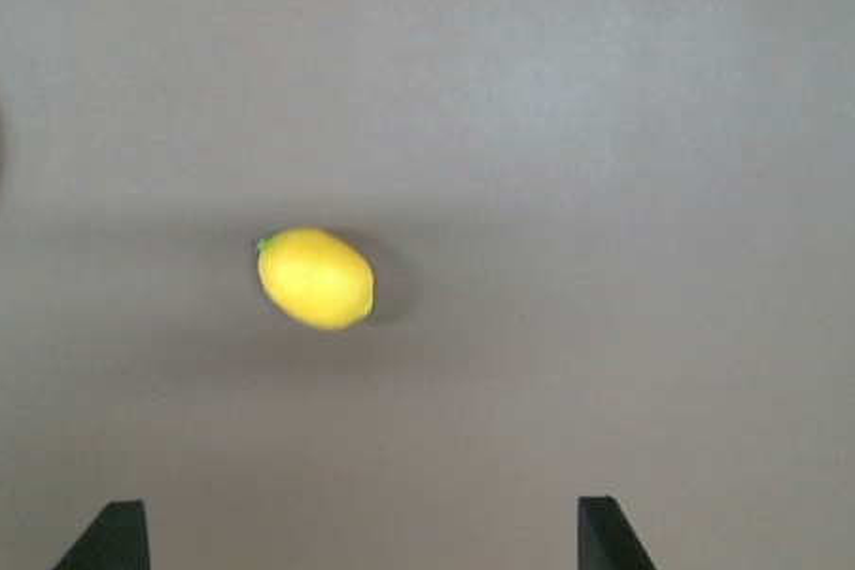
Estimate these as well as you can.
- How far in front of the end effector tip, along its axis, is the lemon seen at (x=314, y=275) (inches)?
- 13.5 in
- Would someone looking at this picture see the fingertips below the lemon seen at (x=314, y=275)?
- Yes
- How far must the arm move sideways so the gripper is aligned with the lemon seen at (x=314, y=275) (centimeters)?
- Left by 5.4 cm
